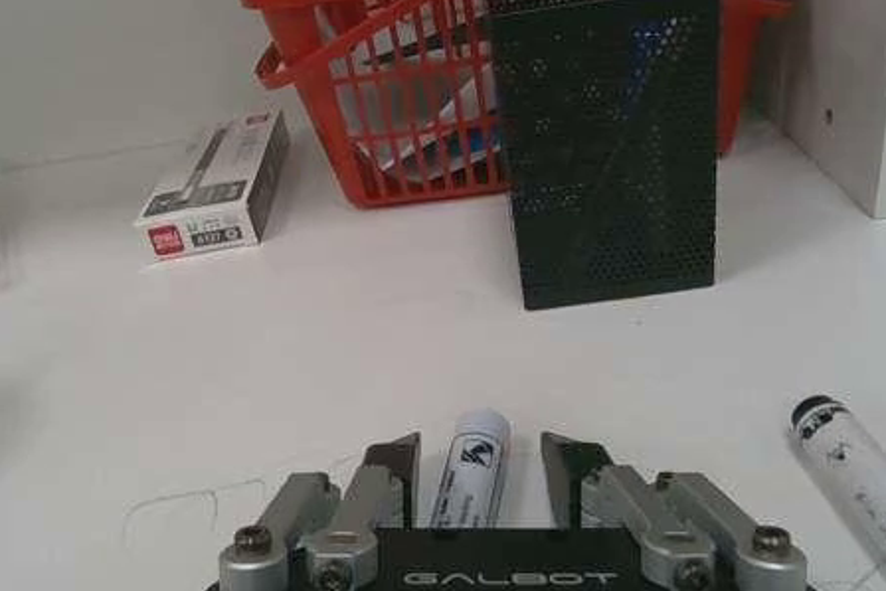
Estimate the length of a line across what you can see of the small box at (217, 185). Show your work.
Physical span ≈ 7.0 cm
Edges: (147, 198), (277, 175)
Span in pixels = √((277 - 147)² + (198 - 175)²) = 132 px
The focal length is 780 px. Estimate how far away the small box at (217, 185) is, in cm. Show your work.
Depth = focal length × physical span / span in pixels = 780 × 7.0 / 132 = 41.4 cm
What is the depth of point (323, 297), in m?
0.33
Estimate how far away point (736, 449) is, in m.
0.22
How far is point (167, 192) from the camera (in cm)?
39.9
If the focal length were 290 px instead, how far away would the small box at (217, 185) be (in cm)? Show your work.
Depth = focal length × physical span / span in pixels = 290 × 7.0 / 132 = 15.4 cm
